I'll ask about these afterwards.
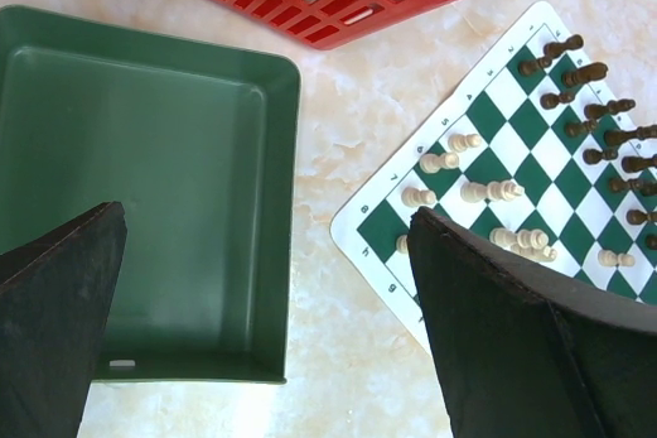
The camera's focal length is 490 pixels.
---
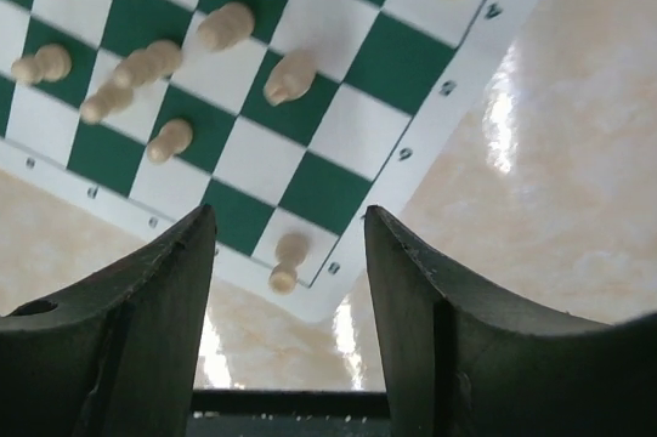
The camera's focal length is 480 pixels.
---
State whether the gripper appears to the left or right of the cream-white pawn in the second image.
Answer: right
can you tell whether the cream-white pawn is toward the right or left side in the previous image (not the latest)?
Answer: right
